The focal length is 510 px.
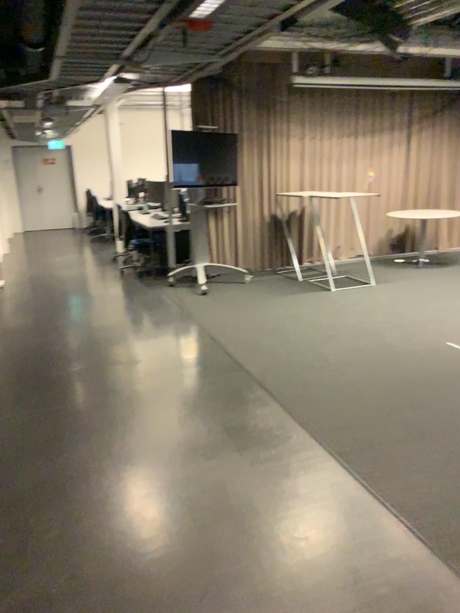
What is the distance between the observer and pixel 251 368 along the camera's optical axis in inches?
153

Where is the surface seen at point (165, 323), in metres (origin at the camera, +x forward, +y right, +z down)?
(4.95, -0.62, 0.23)

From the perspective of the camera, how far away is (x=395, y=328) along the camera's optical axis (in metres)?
4.62

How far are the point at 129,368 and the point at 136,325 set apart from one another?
1025mm

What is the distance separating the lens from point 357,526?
84.5 inches

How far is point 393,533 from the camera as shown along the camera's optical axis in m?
2.10

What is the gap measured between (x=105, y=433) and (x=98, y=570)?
1.07 meters

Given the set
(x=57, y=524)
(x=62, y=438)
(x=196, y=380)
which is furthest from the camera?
(x=196, y=380)

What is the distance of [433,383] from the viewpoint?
11.4ft

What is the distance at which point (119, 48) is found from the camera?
103 inches

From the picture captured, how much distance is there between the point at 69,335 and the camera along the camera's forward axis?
4.68 m

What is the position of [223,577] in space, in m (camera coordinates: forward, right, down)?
(1.92, -0.02, 1.05)

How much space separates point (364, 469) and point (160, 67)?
2657 mm

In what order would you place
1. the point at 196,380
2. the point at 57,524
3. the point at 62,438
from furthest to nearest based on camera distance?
the point at 196,380, the point at 62,438, the point at 57,524

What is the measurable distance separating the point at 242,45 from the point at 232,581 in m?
2.68

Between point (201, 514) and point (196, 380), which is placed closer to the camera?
point (201, 514)

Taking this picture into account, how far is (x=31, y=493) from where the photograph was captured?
2441 millimetres

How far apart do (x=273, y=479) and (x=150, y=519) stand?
0.63m

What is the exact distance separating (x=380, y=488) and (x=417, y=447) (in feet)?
1.46

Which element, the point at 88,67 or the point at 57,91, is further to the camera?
the point at 57,91

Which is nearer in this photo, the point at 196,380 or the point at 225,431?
the point at 225,431

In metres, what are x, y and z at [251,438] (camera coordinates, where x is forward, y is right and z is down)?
(2.89, 0.13, 0.79)

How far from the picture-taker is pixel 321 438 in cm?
286
